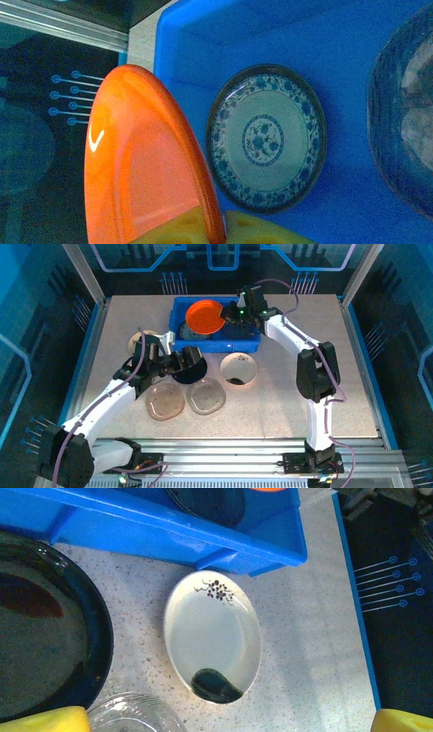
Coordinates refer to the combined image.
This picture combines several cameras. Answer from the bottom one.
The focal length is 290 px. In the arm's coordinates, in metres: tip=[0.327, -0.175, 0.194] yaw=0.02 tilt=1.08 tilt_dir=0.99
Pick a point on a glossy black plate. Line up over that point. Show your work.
Glossy black plate: at (38, 640)
Where the gripper would land: (51, 719)
Error right in the picture ~ -0.020 m
Error up in the picture ~ 0.055 m
Picture right, in the arm's axes = (cos(yaw), sin(yaw)) = (cos(0.02), sin(0.02)) = (1.000, 0.020)
Picture up, in the arm's axes = (-sin(yaw), cos(yaw)) = (-0.020, 1.000)
Move = error right * picture right + error up * picture up = -0.020 * (1.000, 0.020) + 0.055 * (-0.020, 1.000) = (-0.021, 0.055) m
Goal = tip + move = (0.327, -0.175) + (-0.021, 0.055) = (0.306, -0.120) m
Length of the move = sqrt((-0.021)**2 + 0.055**2) = 0.059 m
Already lined up (within 0.02 m)? 0.059 >= 0.02, so no
